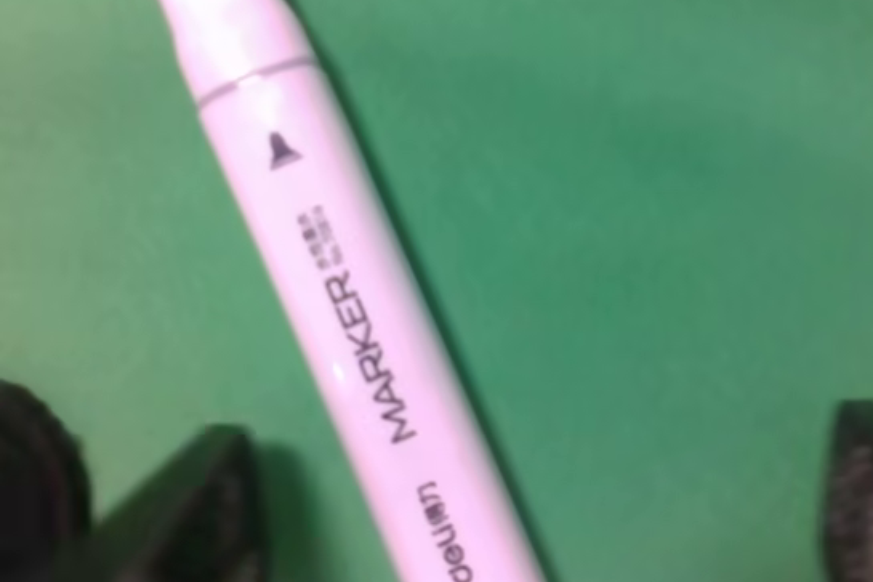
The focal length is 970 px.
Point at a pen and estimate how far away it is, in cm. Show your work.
Pixel: (279, 132)
Endpoints: (252, 235), (371, 183)
Span in the image = sqrt((371 - 252)^2 + (235 - 183)^2) = 130 px
Actual span: about 1.6 cm
Depth = focal length * actual span / span in the image = 970 * 1.6 / 130 = 11.9 cm
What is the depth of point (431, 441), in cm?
12.0
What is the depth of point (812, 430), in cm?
13.7
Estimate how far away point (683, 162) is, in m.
0.138
